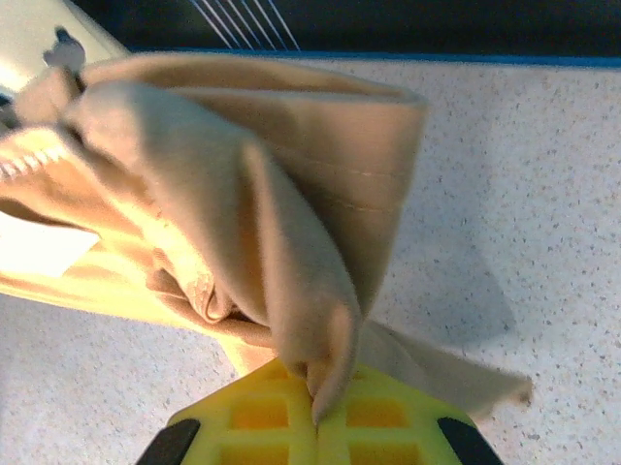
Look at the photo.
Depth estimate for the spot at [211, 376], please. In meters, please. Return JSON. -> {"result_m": 0.379}
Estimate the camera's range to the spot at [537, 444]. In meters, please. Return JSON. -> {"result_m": 0.255}
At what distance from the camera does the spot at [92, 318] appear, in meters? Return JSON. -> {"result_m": 0.473}
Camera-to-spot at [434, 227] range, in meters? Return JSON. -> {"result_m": 0.322}
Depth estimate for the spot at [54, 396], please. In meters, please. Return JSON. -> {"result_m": 0.467}
